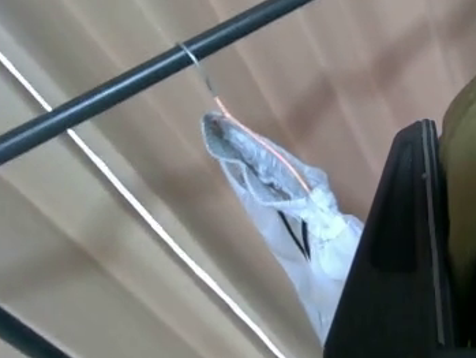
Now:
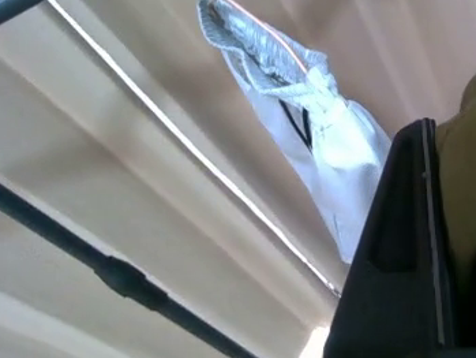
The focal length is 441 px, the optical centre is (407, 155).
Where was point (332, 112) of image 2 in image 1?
[332, 228]
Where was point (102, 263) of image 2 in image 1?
out of view
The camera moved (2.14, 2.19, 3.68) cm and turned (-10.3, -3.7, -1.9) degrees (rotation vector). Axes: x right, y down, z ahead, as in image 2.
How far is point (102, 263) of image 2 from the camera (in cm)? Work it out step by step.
Match in image 1: out of view, so can't triangulate
Depth by eye ~ 48.8 cm
